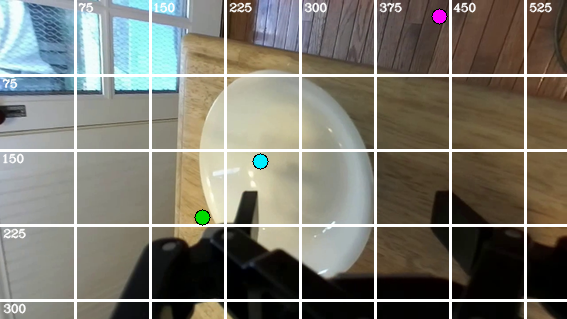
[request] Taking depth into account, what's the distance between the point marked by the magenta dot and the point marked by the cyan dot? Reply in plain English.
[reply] I'd say 92.4 centimeters.
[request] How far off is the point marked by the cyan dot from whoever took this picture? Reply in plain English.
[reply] Roughly 22.6 centimeters.
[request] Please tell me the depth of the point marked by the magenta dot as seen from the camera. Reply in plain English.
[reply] Depth: 91.9 centimeters.
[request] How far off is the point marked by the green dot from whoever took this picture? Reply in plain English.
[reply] 31.0 centimeters, roughly.
